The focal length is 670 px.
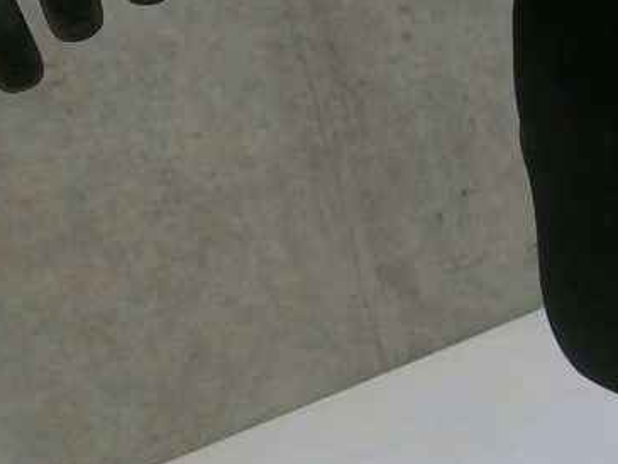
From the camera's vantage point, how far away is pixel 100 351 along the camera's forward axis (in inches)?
26.13

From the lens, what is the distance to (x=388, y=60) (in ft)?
2.348

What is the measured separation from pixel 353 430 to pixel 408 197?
260 mm

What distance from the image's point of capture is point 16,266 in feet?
2.058

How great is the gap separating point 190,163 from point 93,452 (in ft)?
1.039

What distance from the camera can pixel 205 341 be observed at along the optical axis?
2.286ft

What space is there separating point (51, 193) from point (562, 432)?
1.705 ft

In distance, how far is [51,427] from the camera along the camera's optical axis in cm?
65.9

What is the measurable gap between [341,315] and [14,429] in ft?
1.178

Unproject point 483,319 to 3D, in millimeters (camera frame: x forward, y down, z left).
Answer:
(796, 104, -206)

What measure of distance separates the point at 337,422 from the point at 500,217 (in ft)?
0.996

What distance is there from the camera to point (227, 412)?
71.5cm

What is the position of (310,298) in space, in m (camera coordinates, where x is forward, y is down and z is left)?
(0.727, 0.073, -0.001)

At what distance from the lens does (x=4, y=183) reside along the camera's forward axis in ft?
2.014

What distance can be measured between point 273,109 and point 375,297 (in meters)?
0.237

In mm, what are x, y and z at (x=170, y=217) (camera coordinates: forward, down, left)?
(667, -14, 141)

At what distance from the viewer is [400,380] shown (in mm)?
740

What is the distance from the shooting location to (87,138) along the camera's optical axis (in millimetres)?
632
